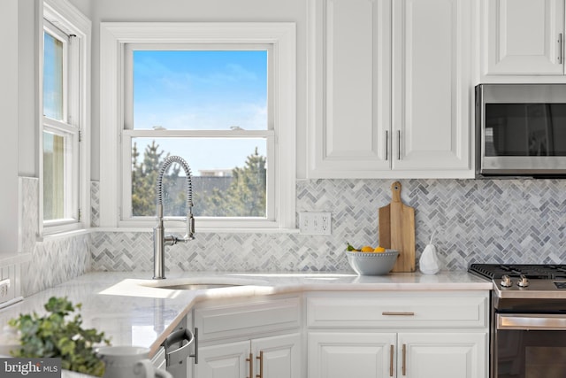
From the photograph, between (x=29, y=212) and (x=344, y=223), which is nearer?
(x=29, y=212)

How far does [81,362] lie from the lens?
1.23 metres

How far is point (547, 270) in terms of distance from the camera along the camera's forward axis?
3.25m

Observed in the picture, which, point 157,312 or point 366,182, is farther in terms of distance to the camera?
point 366,182

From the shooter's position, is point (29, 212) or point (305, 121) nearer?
point (29, 212)

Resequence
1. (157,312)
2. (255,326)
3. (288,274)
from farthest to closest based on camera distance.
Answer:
(288,274) > (255,326) > (157,312)

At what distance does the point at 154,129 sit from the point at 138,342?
1.96 metres

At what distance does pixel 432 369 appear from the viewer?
2957mm

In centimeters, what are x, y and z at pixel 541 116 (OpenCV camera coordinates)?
(124, -35, 312)

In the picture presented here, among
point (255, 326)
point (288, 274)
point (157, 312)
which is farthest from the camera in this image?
point (288, 274)

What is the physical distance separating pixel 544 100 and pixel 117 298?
216 cm

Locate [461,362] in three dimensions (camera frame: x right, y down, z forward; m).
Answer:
(0.81, 0.79, 2.96)

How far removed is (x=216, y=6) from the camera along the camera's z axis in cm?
347

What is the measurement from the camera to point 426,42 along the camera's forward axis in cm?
321

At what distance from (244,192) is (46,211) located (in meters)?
1.05

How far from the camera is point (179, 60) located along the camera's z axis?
139 inches

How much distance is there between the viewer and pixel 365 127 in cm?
321

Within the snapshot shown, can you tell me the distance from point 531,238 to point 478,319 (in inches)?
30.7

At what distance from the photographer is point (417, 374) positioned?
296 centimetres

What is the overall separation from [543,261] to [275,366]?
1.63 meters

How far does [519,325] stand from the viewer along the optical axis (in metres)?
2.87

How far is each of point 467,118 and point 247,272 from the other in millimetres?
1367

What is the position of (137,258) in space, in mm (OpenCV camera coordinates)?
(-773, 366, 3457)
